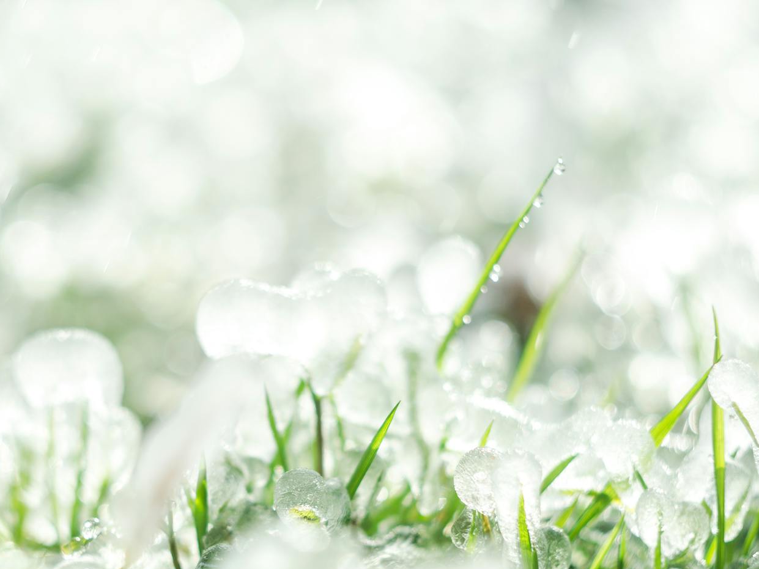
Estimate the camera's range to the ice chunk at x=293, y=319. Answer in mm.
Approximately 143 millimeters

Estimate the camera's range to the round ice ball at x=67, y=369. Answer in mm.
Approximately 150 millimeters

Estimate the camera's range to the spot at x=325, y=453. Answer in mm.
Approximately 151 millimeters

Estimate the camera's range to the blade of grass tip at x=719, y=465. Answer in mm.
Approximately 133 millimeters

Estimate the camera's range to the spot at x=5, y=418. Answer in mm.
Approximately 158 millimeters

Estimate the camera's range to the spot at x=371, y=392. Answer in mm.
Approximately 148 millimeters

